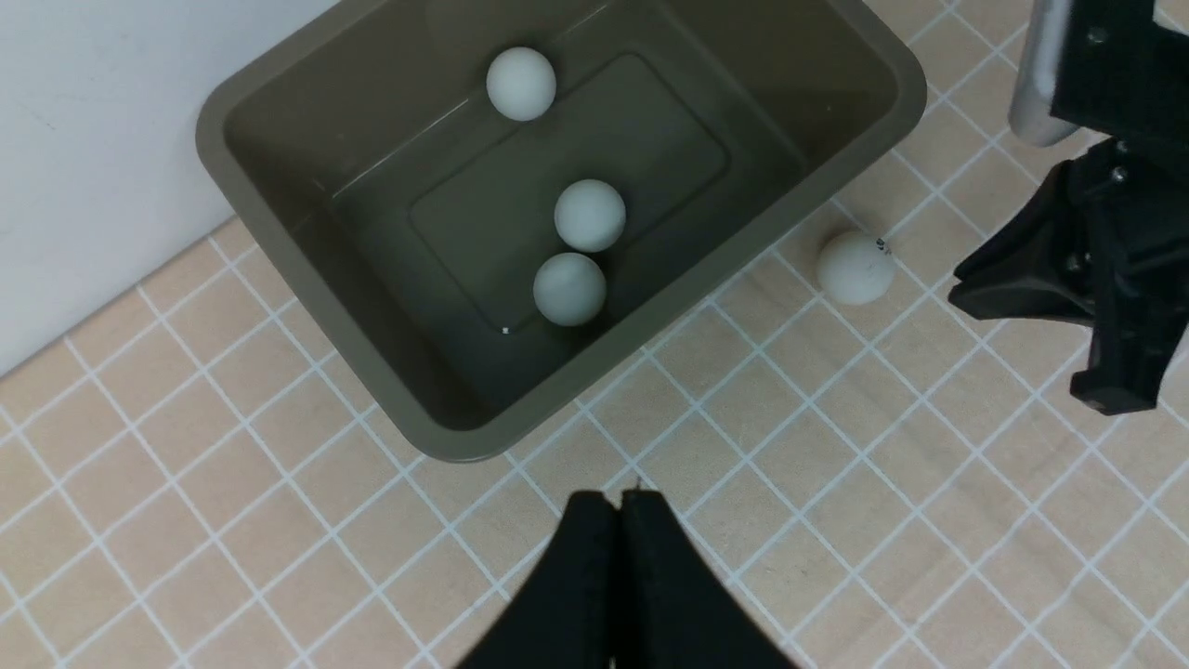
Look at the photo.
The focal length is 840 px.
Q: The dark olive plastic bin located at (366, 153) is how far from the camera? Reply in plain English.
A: Looks like 47.3 centimeters.
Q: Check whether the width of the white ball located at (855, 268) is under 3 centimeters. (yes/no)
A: no
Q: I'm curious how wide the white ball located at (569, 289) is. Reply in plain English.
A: About 3.8 centimeters.
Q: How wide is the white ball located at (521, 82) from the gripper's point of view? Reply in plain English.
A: That'd be about 3.8 centimeters.
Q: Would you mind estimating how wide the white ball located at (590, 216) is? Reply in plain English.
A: I'd estimate 3.8 centimeters.
